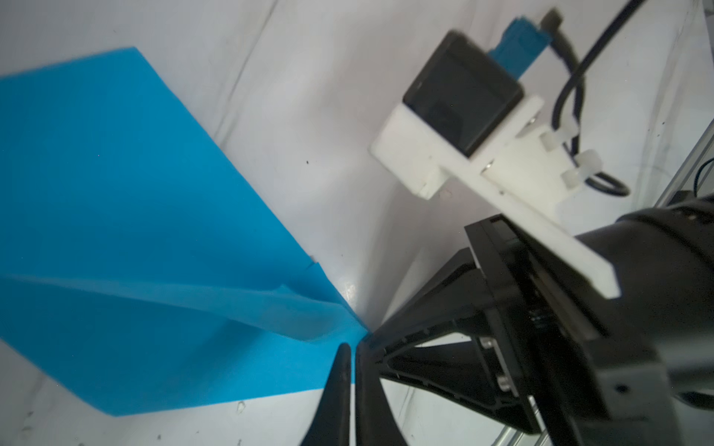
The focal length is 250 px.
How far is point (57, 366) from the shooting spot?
95 millimetres

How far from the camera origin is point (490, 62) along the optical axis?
3.03 inches

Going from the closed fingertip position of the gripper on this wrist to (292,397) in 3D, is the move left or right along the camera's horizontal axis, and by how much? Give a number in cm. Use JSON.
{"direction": "left", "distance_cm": 3.1}

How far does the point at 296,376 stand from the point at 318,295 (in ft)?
0.133

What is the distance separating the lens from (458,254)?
0.131 meters

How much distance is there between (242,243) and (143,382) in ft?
0.218

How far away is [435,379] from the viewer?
0.126 meters

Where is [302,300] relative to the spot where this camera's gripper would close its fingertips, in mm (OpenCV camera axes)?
(-25, -12, 31)

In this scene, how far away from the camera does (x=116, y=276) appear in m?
0.101

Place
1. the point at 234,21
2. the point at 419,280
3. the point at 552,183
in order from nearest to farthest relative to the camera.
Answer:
the point at 552,183
the point at 234,21
the point at 419,280

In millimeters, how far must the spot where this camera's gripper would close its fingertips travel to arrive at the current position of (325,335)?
39

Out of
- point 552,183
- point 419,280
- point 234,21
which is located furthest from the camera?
point 419,280

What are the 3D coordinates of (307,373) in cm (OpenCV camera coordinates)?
(-2.4, 7.8, 13.3)

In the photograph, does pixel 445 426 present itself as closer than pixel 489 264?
No

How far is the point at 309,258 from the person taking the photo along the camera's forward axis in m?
0.130

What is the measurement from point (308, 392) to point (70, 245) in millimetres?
122

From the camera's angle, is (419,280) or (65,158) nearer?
(65,158)

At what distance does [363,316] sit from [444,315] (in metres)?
0.054

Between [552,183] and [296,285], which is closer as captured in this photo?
[552,183]

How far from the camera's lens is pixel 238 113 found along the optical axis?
115 mm

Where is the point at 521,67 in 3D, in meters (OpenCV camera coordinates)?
(0.056, -0.047, 0.083)

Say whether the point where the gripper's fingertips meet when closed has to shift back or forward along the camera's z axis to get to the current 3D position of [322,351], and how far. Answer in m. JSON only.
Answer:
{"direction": "forward", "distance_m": 0.041}

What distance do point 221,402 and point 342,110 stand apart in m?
0.148

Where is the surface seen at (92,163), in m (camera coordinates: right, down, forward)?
(-0.101, -0.019, 0.096)

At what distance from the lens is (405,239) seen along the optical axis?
153 mm

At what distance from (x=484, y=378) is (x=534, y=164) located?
0.317 feet

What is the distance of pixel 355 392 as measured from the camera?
2.87 inches
